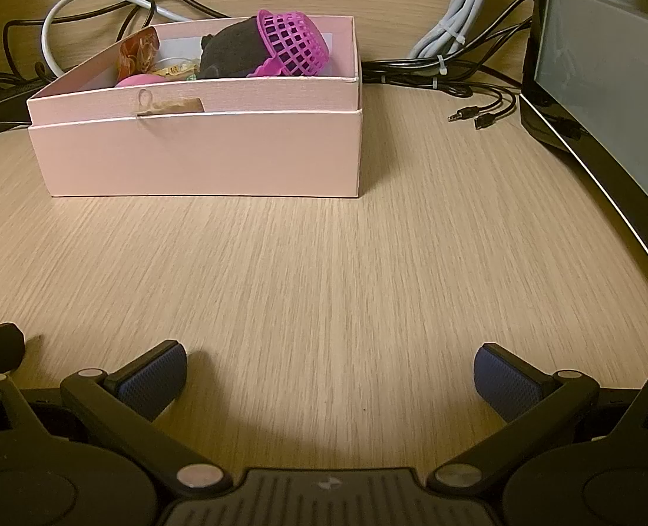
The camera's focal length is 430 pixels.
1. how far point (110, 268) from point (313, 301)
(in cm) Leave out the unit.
10.6
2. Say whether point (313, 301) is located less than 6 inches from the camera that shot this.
No
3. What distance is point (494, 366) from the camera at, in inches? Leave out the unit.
4.6
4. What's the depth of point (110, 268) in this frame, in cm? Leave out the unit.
20.2
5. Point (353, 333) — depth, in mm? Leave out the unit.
174
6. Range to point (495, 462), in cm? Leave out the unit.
6.2
